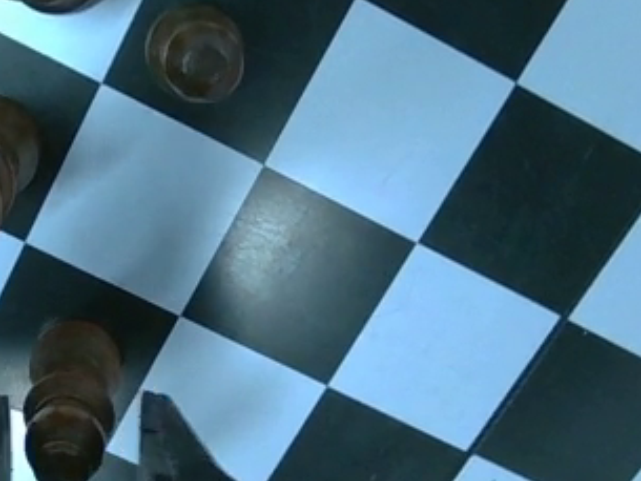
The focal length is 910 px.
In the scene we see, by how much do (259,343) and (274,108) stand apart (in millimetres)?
44

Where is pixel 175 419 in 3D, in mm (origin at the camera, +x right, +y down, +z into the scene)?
(-20, 25, 124)

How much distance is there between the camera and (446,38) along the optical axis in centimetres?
16.2

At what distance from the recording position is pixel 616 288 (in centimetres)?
18.1

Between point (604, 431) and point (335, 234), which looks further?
point (604, 431)

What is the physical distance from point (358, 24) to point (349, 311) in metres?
0.051

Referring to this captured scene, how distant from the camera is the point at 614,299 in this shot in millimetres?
182

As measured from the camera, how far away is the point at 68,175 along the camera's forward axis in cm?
15.5

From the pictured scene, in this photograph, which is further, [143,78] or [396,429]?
[396,429]

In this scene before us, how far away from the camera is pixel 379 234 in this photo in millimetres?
169

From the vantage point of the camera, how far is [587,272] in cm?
17.9

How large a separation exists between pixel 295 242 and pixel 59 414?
5.6cm

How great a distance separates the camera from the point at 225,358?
17.0 centimetres

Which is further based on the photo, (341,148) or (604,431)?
(604,431)

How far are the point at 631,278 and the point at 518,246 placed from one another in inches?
0.88

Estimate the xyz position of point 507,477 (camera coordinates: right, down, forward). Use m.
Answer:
(0.036, 0.047, 0.189)

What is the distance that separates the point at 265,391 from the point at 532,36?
7.7 centimetres

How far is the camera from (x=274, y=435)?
176mm

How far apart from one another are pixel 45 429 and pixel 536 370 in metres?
0.097

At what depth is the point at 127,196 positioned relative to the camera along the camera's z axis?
0.158 m

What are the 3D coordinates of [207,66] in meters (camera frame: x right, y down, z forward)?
(-0.016, -0.025, 0.129)
